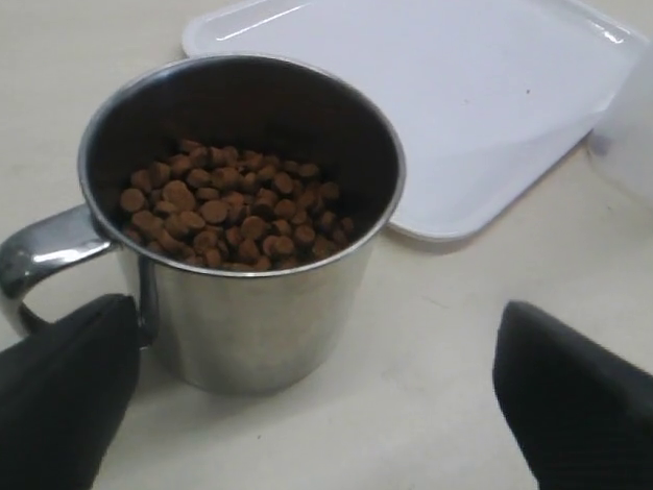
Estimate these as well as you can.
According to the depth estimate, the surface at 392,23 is 0.32 m from the camera.
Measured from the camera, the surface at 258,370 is 0.16 m away.
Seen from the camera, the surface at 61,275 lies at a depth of 0.19 m.
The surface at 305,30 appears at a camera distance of 0.30 m.
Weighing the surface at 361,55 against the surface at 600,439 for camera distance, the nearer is the surface at 600,439.
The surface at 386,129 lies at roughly 0.14 m from the camera.
